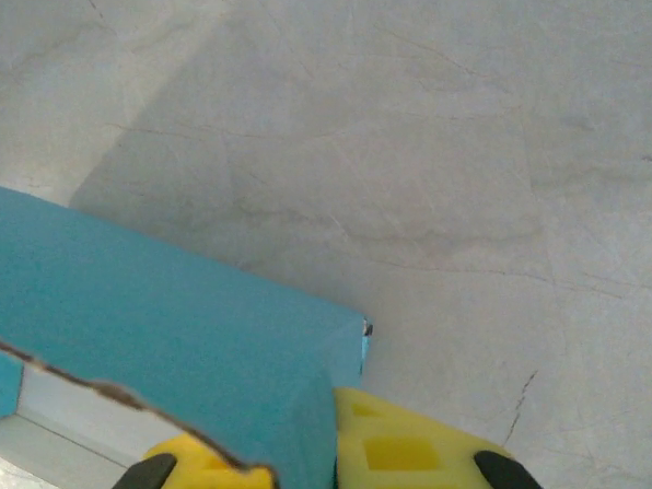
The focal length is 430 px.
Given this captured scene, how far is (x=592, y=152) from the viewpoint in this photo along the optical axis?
20.1 cm

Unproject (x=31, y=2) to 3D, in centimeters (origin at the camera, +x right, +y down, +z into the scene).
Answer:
(-18.1, -14.9, 26.0)

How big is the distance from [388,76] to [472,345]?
14.0cm

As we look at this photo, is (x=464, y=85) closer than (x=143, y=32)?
Yes

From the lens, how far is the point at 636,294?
197 millimetres

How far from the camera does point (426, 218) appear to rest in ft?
0.704

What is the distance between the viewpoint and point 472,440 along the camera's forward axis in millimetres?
67

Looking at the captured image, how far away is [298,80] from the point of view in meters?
0.228

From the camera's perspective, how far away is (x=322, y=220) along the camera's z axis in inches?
8.84

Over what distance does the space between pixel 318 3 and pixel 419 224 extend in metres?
0.128

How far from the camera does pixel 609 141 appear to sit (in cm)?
19.9

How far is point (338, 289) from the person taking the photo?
0.223 meters

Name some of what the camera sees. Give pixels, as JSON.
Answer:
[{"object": "blue wall", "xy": [191, 323]}]

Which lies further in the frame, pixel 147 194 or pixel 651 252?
pixel 147 194

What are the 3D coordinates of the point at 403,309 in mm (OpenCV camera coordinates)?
(39, 32, 217)

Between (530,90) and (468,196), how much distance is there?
0.057 metres
